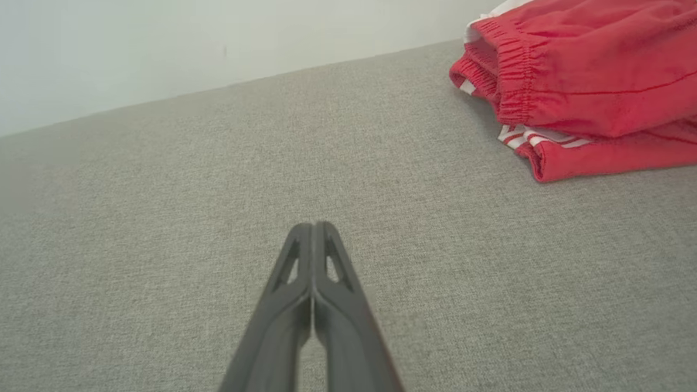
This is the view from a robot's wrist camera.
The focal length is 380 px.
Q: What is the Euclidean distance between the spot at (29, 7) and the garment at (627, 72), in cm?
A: 72.7
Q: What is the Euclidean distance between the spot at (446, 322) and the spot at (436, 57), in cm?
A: 31.8
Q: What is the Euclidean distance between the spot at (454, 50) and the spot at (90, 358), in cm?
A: 42.1
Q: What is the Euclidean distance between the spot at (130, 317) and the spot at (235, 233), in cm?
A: 7.4
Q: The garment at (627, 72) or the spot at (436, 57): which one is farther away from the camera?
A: spot at (436, 57)
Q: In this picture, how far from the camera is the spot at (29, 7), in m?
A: 0.533
